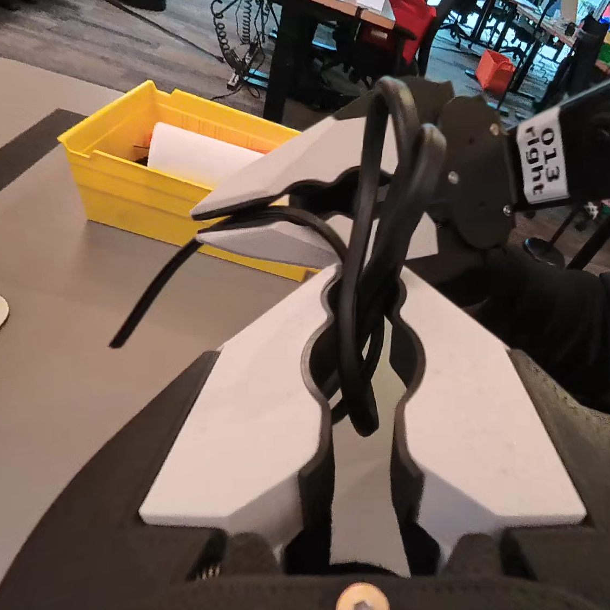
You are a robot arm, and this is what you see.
Depth to the spot at pixel (106, 24), please.

299.0 centimeters, roughly.

Judging from the image, how far is the spot at pixel (250, 535) from the spot at pixel (416, 463)?

Around 2.7 centimeters.

I'm wondering how far the spot at pixel (292, 354) is from the spot at pixel (390, 436).

It comes to 36.7 centimeters.

